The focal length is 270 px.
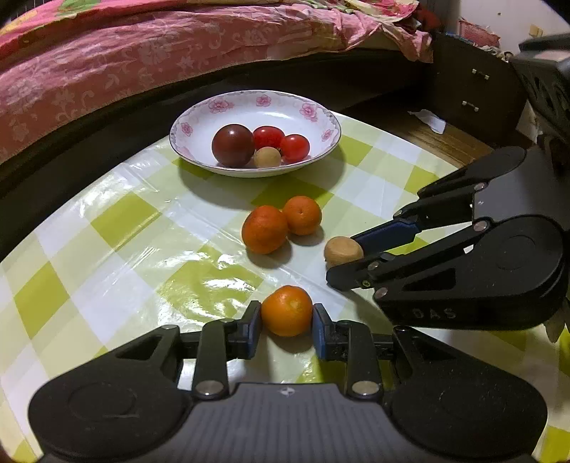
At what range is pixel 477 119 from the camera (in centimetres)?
96.3

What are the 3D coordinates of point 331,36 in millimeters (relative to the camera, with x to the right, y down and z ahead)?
(89, -421, 404)

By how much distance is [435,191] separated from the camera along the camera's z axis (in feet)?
0.499

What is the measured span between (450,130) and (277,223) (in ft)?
4.293

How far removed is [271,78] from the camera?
366 millimetres

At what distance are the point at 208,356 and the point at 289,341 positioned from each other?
8.5cm

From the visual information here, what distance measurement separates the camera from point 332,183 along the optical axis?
249 millimetres

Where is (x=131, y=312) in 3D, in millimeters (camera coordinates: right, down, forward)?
(-106, 45, 155)

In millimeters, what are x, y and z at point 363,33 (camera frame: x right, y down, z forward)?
(175, -486, 440)

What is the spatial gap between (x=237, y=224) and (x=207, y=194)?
0.049 meters

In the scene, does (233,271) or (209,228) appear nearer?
(233,271)

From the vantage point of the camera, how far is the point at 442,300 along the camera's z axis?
0.079 meters

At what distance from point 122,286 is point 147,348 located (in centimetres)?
11.4

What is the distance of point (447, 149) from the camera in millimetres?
898

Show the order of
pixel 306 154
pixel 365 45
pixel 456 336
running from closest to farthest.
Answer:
pixel 456 336, pixel 306 154, pixel 365 45

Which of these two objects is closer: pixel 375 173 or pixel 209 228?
pixel 209 228

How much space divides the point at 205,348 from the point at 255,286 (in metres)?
0.095

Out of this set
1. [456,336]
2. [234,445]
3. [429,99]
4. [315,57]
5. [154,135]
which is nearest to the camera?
[234,445]

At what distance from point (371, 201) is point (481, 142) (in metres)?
1.326

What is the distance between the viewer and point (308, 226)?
0.196 metres

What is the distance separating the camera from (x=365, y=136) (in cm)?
30.7

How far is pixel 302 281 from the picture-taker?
0.600ft

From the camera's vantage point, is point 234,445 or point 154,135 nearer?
point 234,445
